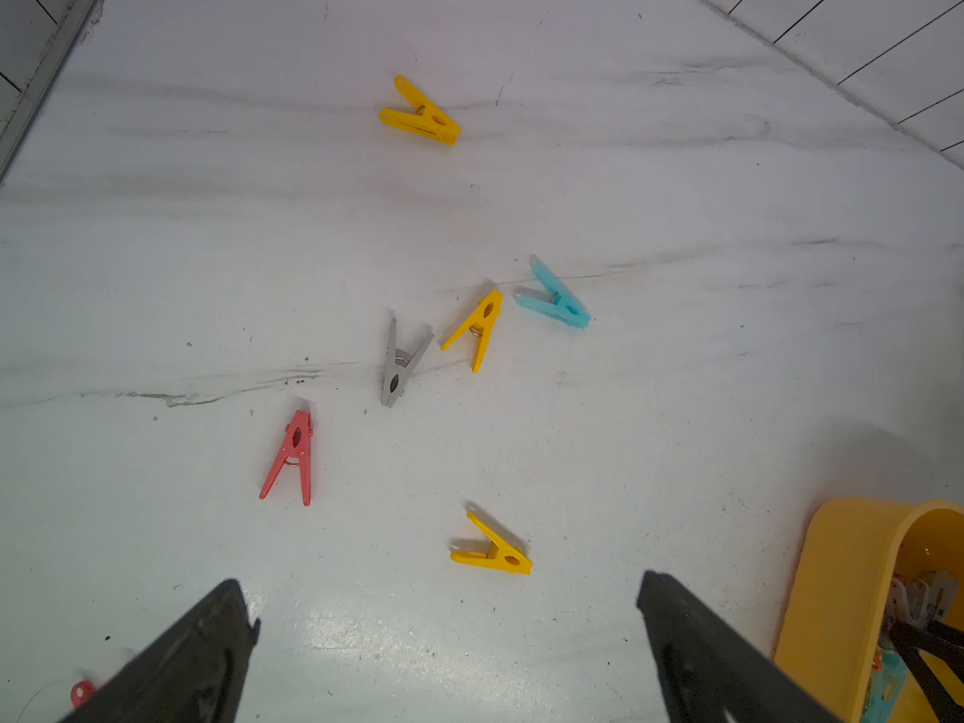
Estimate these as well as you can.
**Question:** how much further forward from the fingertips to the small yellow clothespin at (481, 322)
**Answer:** About 20.2cm along the axis.

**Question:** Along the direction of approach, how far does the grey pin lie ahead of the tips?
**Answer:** I'd say 18.5cm.

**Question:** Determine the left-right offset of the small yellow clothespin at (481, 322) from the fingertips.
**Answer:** 3.7cm to the right, approximately.

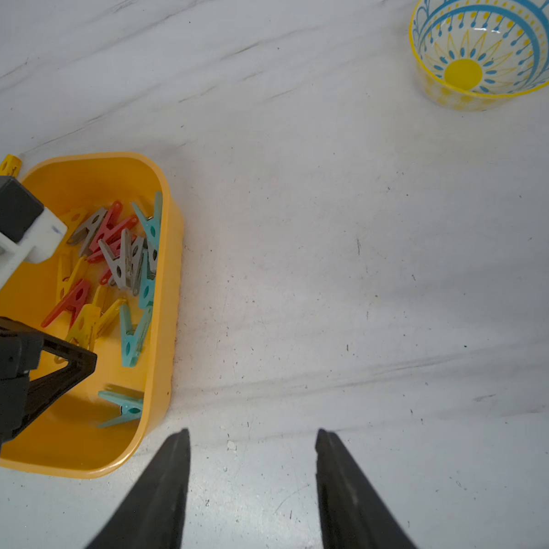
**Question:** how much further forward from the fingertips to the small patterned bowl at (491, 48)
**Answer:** About 28.9cm along the axis.

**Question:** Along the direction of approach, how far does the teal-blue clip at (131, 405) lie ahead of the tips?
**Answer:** I'd say 13.6cm.

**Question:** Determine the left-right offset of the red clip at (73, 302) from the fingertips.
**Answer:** 18.5cm to the left, approximately.

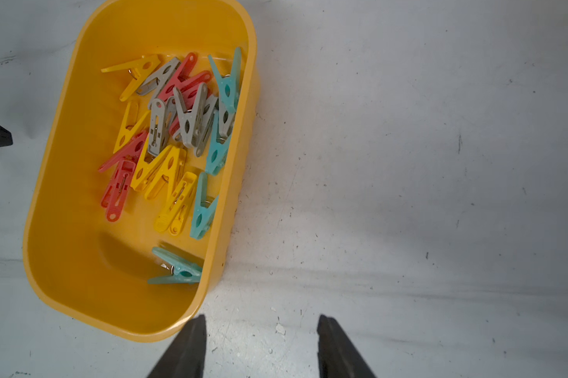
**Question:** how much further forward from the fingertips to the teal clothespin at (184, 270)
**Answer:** About 11.1cm along the axis.

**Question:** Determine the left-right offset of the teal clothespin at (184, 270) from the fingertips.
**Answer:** 7.1cm to the left, approximately.

